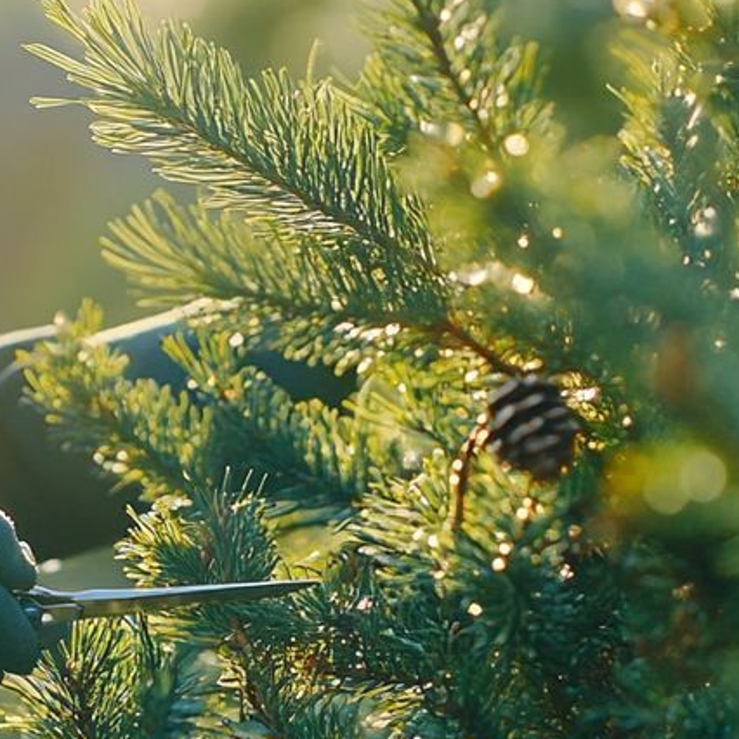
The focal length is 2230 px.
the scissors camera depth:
23 in
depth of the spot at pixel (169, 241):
23 in
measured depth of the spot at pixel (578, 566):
21 in
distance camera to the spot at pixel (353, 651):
23 in
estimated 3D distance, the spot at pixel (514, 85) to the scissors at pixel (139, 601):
6 in
